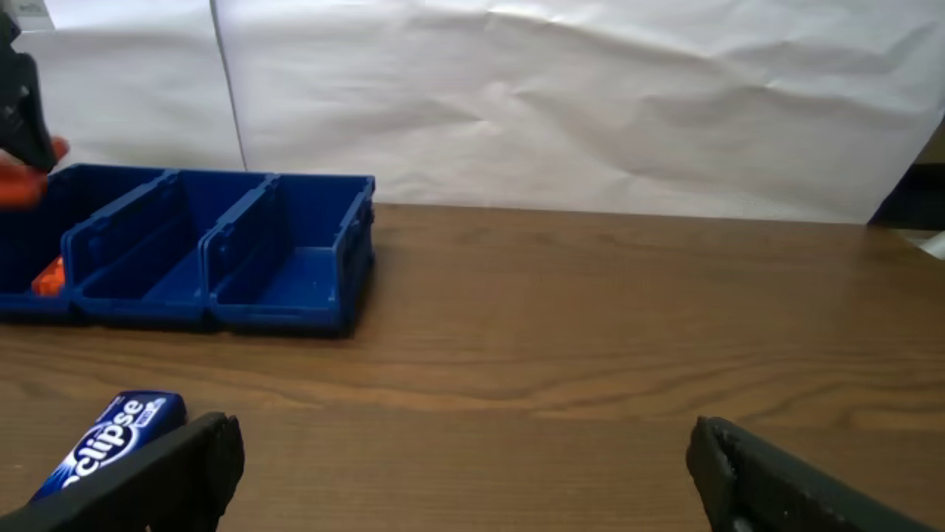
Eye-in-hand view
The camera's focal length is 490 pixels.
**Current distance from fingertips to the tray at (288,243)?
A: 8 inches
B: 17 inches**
B

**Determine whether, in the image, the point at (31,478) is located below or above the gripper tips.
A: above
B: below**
B

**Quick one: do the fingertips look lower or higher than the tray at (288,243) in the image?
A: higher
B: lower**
B

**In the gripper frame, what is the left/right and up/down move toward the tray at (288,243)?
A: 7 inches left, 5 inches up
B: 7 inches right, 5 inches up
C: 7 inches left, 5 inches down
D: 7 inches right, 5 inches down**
C

